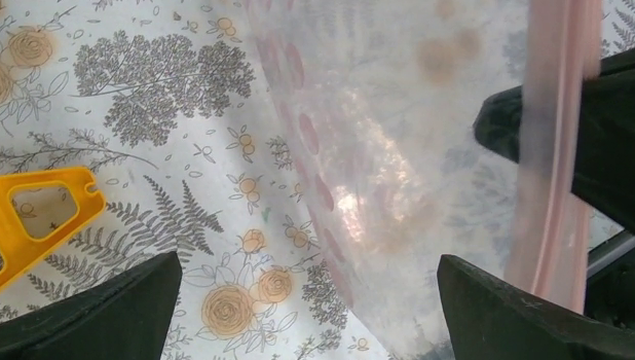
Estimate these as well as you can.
Prompt: Which is closer to where the photo was taken from, the spot at pixel x=576, y=95 or the spot at pixel x=421, y=231? Reply in plain English.
Response: It's the spot at pixel x=576, y=95.

Prompt: How far is the spot at pixel x=109, y=268 away from the spot at pixel x=517, y=243? Give it in cm. Reply in plain English.
Response: Roughly 28.0 cm.

Prompt: In this image, which is closer: the spot at pixel x=618, y=91 or the spot at pixel x=66, y=158? Reply in plain English.
Response: The spot at pixel x=618, y=91 is closer.

Prompt: Which lies at a shorter distance from the camera: the spot at pixel x=230, y=303 or the spot at pixel x=517, y=243? Reply in plain English.
Response: The spot at pixel x=517, y=243 is closer to the camera.

Prompt: I'd like the distance from the camera to the spot at pixel x=109, y=268. Give it in cm. Reply in plain English.
Response: Roughly 31.4 cm from the viewpoint.

